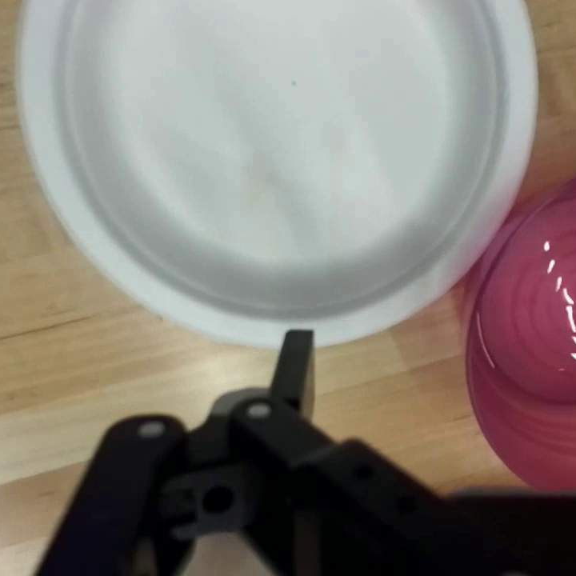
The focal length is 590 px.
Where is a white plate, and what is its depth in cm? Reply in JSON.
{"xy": [281, 141], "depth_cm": 19.7}
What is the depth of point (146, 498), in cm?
8.9
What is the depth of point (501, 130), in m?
0.196
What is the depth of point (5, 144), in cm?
19.1
